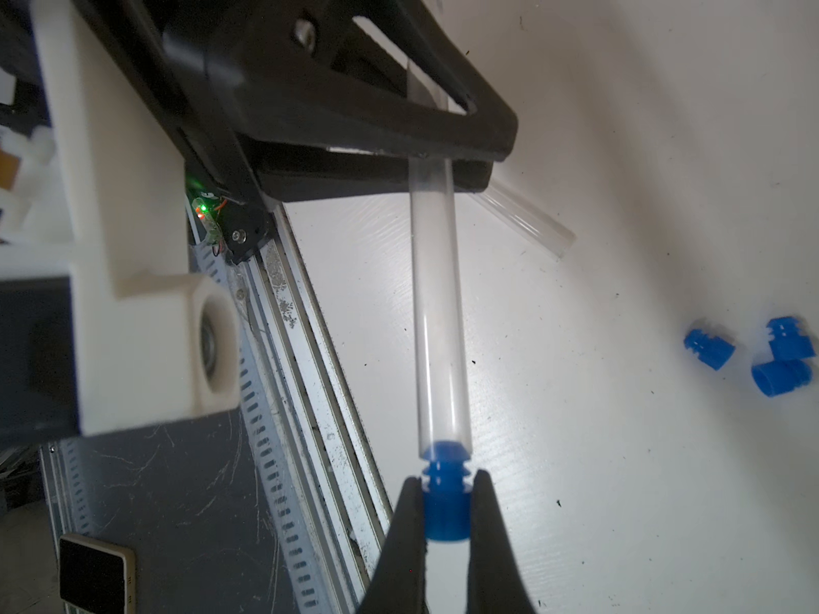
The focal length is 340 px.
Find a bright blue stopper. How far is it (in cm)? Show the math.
Location: (444, 491)
Edge pixels: (423, 491), (471, 491)
Size in pixels = 471 - 423 = 48 px
Physical size ≈ 1.2 cm
Distance = focal length · physical size / size in pixels = 340 · 1.2 / 48 = 8.5 cm
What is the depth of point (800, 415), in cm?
18.3
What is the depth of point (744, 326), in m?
0.19
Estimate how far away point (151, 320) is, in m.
0.07
